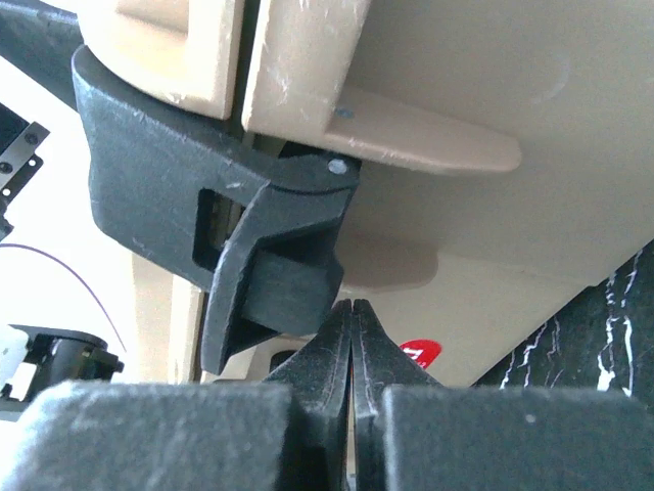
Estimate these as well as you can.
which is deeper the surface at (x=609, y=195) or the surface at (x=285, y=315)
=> surface at (x=609, y=195)
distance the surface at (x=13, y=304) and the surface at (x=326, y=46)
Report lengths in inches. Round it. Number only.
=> 38
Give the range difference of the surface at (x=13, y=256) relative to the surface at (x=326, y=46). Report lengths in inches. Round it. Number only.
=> 29
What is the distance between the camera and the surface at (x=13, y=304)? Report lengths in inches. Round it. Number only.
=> 33
